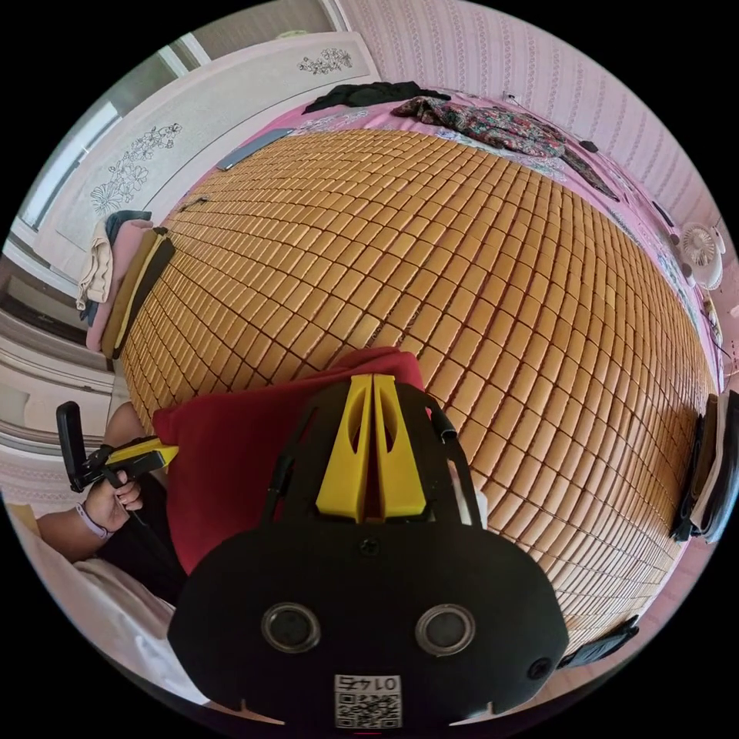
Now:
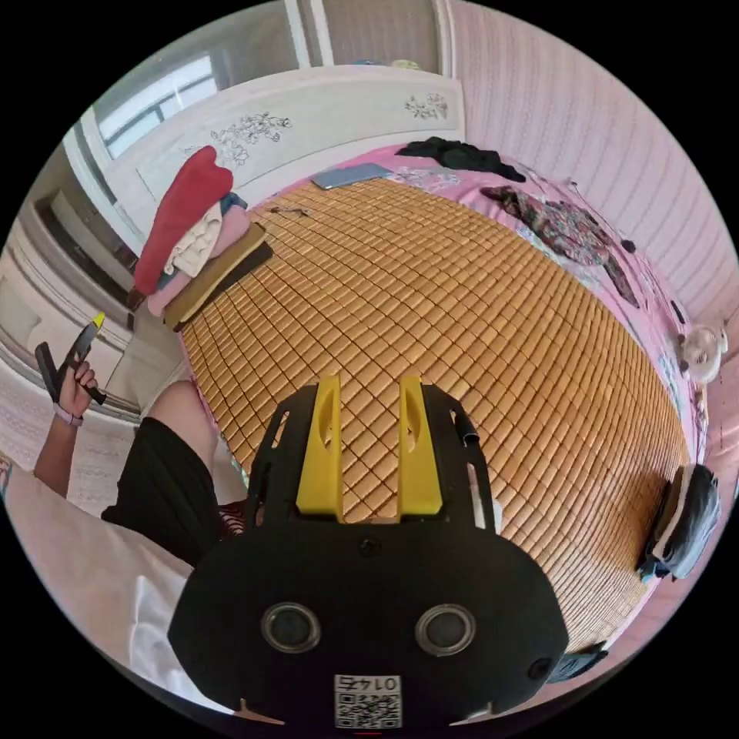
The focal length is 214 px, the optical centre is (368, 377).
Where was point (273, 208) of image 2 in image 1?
[182, 208]
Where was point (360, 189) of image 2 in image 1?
[259, 155]
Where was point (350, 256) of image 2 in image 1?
[236, 220]
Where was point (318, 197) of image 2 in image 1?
[220, 179]
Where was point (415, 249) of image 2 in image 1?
[303, 185]
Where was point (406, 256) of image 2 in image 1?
[291, 195]
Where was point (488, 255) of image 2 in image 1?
[398, 162]
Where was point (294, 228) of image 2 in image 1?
[195, 217]
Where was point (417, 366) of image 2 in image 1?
[297, 311]
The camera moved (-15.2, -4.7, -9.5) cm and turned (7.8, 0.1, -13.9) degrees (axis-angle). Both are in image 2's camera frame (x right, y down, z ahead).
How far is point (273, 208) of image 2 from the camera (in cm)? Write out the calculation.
In image 1: (182, 208)
Lens distortion: too large to triangulate
Depth by eye ≈ 62.7 cm
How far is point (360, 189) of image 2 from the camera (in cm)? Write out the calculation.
In image 1: (259, 155)
Lens distortion: too large to triangulate
Depth by eye ≈ 61.3 cm
